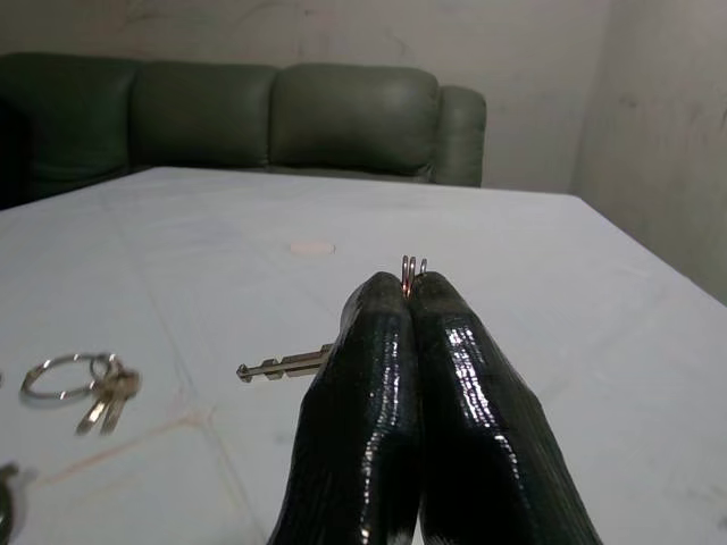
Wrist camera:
The real-world distance between the spot at pixel column 331, row 262 and the spot at pixel column 424, row 190 is approximately 16 in.
In this image, the depth of the spot at pixel column 719, row 349 is roughly 12 in.
As the crow flies, the spot at pixel column 248, row 329 to the spot at pixel column 719, row 349 is 13 in.
